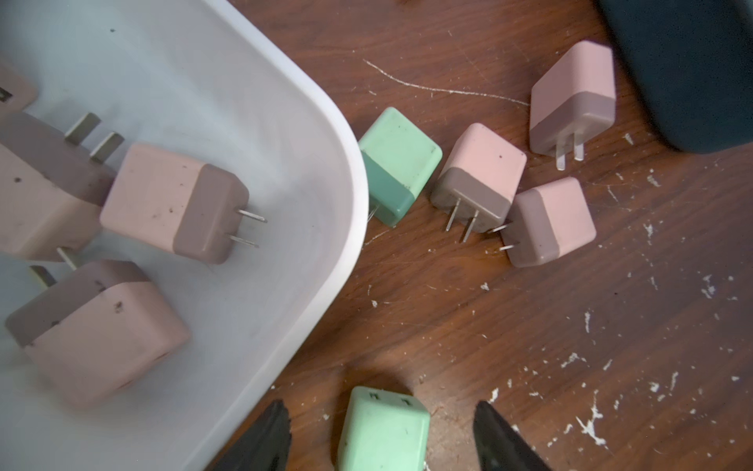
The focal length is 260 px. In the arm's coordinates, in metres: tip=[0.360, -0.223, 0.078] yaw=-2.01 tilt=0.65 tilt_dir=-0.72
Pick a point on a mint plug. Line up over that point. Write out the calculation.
Mint plug: at (383, 432)
Spot straight below the gripper: (356, 366)
Error right in the image ≈ 0.010 m
Error up in the image ≈ -0.023 m
Image right, in the arm's axes = (cos(yaw), sin(yaw)) = (cos(-2.01), sin(-2.01)) = (-0.425, -0.905)
Image up, in the arm's axes = (-sin(yaw), cos(yaw)) = (0.905, -0.425)
Move = error right · image right + error up · image up = 0.010 · (-0.425, -0.905) + (-0.023) · (0.905, -0.425) = (-0.025, 0.001) m
Goal = tip + move = (0.360, -0.223) + (-0.025, 0.001) = (0.335, -0.222) m
Distance to move = √((-0.025)² + 0.001²) = 0.025 m
Lined up before the move (within 0.02 m)? 0.025 ≥ 0.02, so no
